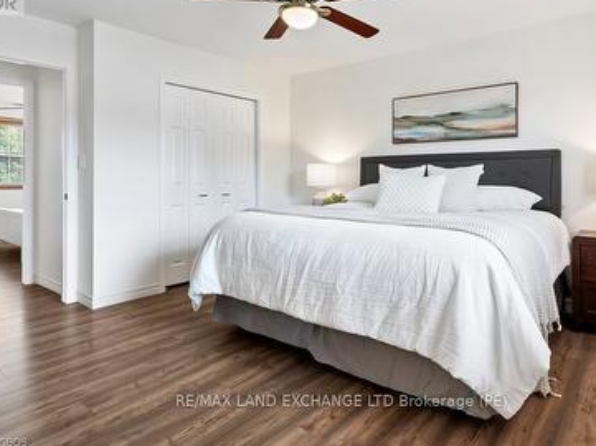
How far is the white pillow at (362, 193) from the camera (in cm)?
396.5
